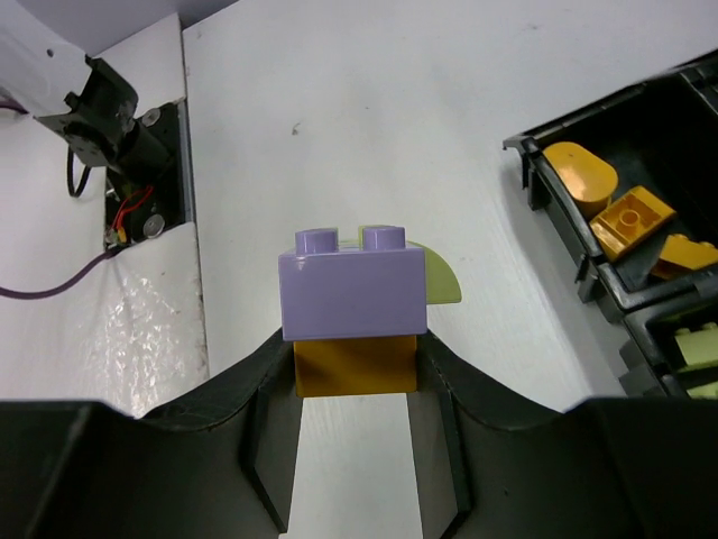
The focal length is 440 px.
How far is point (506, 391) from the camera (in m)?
0.09
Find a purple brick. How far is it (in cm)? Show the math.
Position in the image: (342, 291)
Edges: (281, 286), (424, 279)
Size in pixels = √((424 - 281)² + (286 - 279)²) = 143 px
Real size ≈ 3.1 cm
Distance = focal length · real size / size in pixels = 440 · 3.1 / 143 = 9.5 cm
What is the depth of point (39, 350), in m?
0.51
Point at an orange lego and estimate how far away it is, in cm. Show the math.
Position in the image: (640, 212)
Edges: (616, 202), (645, 239)
Size in pixels = √((645 - 616)² + (239 - 202)²) = 47 px
Real size ≈ 3.5 cm
Distance = focal length · real size / size in pixels = 440 · 3.5 / 47 = 32.8 cm
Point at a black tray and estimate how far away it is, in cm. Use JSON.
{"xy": [654, 129], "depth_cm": 35.0}
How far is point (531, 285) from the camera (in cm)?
35.7
